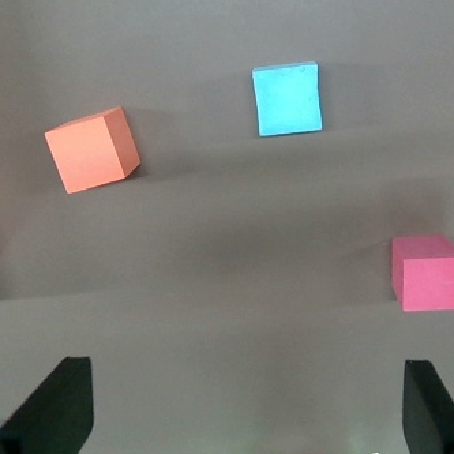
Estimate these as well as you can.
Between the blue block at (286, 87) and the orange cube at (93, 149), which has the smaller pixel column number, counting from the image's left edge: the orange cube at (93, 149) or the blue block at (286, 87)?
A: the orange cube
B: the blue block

A

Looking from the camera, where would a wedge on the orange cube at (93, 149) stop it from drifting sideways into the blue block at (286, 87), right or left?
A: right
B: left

A

